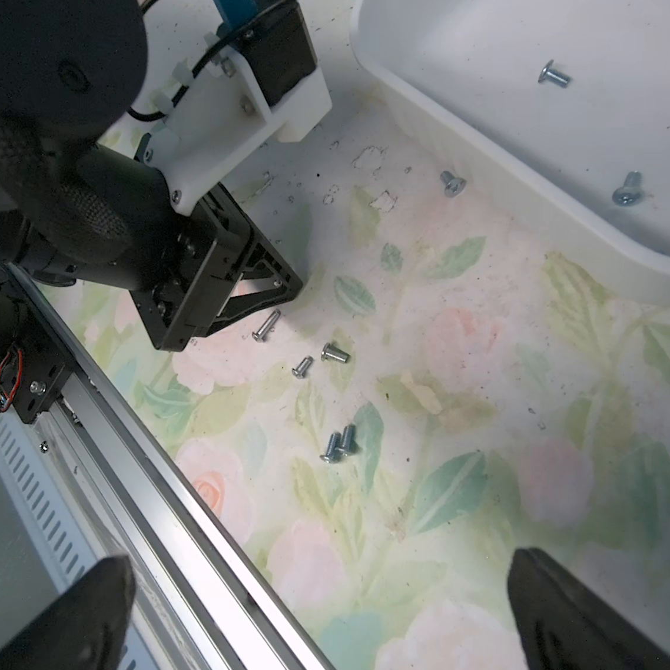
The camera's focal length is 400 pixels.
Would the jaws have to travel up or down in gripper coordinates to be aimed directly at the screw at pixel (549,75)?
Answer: up
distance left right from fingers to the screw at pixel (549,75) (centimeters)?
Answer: 14.3 centimeters to the right
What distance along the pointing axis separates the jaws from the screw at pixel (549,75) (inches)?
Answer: 8.6 inches
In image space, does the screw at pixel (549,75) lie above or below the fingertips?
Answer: above
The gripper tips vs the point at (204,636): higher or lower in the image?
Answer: higher
